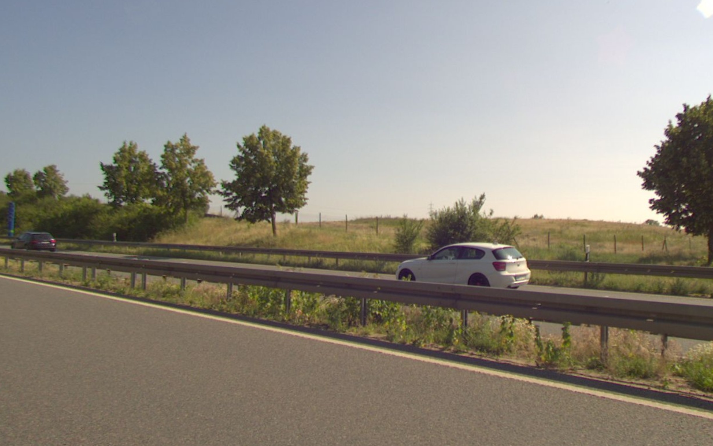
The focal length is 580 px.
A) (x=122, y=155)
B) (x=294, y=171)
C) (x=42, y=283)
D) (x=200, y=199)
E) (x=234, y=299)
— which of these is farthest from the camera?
(x=122, y=155)

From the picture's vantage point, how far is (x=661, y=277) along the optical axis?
1652 centimetres

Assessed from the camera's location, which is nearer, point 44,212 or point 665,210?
point 665,210

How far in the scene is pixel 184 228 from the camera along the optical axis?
49.9 m

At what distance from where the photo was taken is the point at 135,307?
38.1ft

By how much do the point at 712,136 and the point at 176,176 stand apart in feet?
127

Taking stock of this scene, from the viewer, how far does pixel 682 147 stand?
2489 cm

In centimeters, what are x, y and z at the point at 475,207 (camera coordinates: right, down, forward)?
(564, -70, 2685)

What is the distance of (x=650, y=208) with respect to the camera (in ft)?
85.4

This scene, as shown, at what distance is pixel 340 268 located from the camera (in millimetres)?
25592

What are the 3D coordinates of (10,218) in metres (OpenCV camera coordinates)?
(-40.84, -0.59, 73.87)

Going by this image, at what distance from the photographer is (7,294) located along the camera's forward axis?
14275 millimetres

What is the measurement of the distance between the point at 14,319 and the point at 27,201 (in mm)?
84338

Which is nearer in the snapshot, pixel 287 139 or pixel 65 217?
pixel 287 139

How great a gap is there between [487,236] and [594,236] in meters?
46.8

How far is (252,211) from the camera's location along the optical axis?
1506 inches

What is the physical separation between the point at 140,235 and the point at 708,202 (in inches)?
1676

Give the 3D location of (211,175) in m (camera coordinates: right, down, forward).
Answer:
(-12.49, -4.04, 52.27)

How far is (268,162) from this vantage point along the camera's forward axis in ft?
121

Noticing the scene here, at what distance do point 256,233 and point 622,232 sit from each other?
46.1 meters

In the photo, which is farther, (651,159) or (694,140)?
(651,159)

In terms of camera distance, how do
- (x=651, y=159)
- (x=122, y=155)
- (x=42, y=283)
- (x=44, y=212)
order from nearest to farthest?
(x=42, y=283)
(x=651, y=159)
(x=122, y=155)
(x=44, y=212)

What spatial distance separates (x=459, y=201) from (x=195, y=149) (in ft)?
96.6
